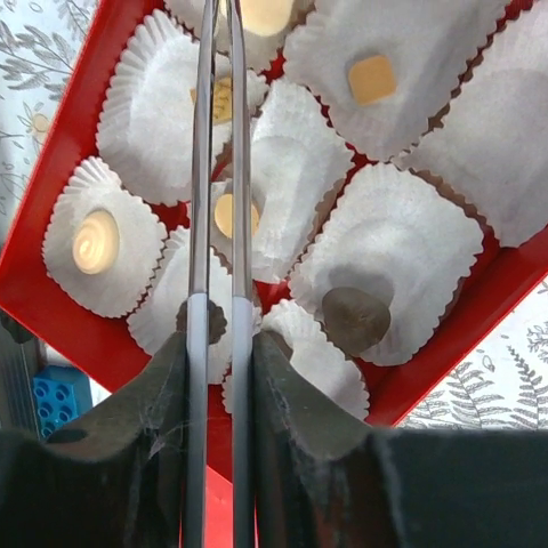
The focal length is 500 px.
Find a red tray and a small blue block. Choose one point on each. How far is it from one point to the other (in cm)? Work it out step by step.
Red tray: at (88, 337), depth: about 27.5 cm
Small blue block: at (62, 385), depth: about 32.5 cm
Gap in the image plane: about 4.9 cm
Depth gap = 32.5 - 27.5 = 5.0 cm
Straight-line distance = sqrt(gap in the image plane^2 + depth gap^2) = sqrt(4.9^2 + 5.0^2) = 7.0 cm
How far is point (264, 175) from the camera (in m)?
0.24
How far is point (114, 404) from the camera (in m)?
0.09
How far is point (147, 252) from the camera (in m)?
0.28
